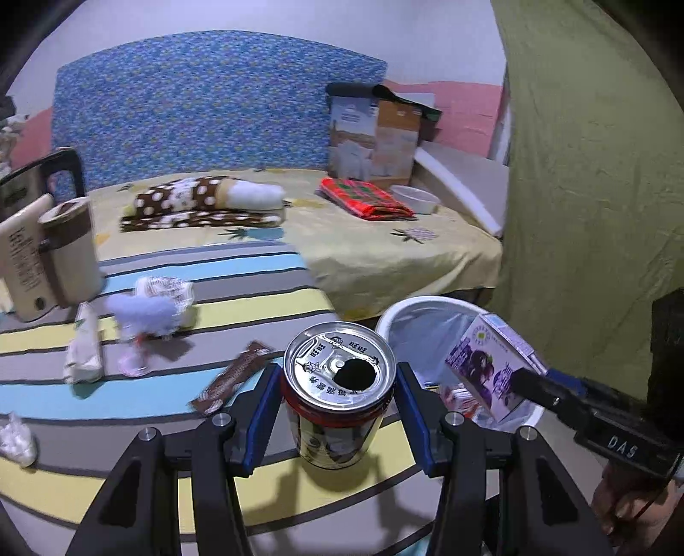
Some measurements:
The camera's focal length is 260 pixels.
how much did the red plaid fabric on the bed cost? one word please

unknown

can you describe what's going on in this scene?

a gripper is reaching around a drink can on a table with a striped cover, with a few wrappers and other small items scattered nearby. on the right, another gripper is holding a purple and white carton over a lined waste bin. behind the table there's a bed with folded blankets and a cardboard box on it.

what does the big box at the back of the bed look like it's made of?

cardboard

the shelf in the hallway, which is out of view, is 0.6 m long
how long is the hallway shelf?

the hallway shelf is 0.6 m long.

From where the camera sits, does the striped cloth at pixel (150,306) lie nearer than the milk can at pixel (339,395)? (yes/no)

No.

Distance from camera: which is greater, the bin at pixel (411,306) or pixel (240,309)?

The bin at pixel (411,306).

